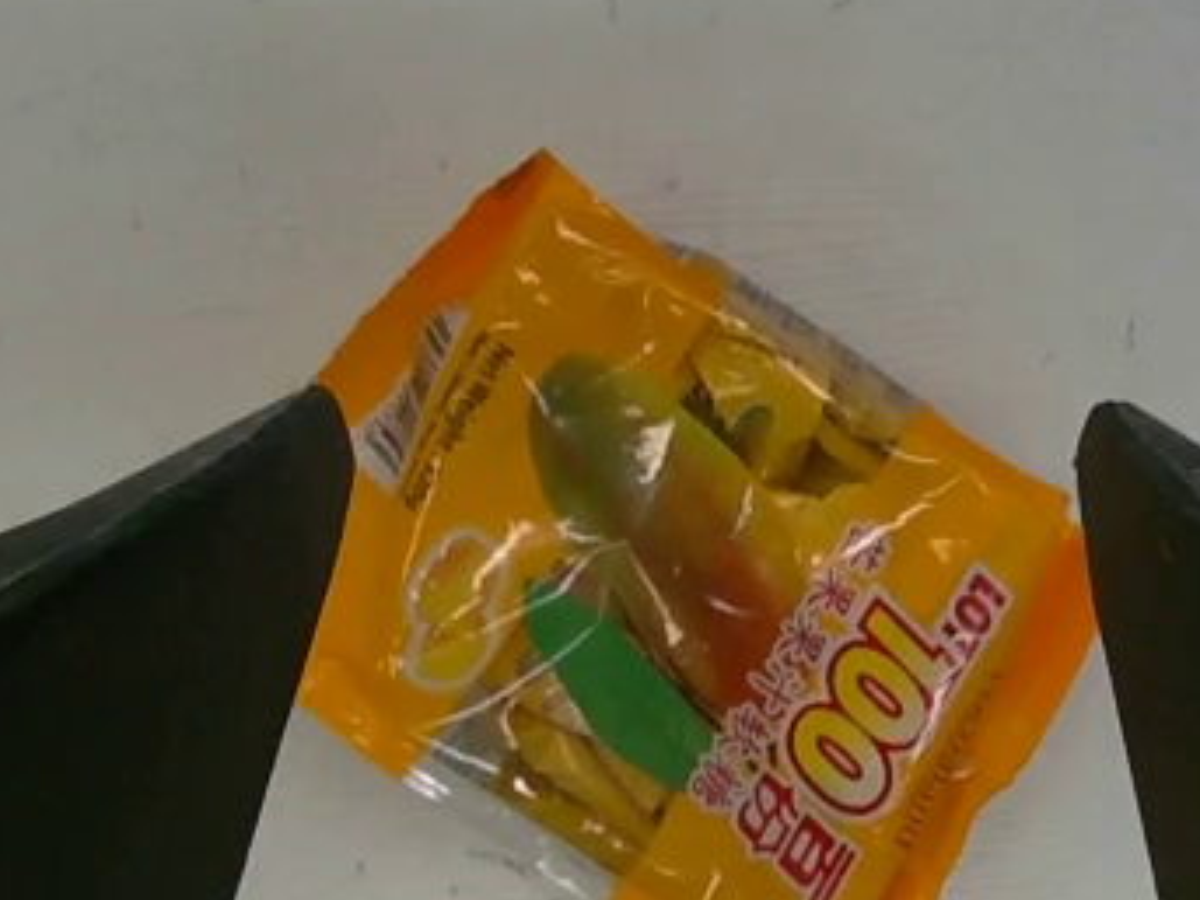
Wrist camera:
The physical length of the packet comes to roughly 17.5 centimeters.
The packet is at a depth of 30.0 centimeters.
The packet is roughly 12.1 centimeters across.
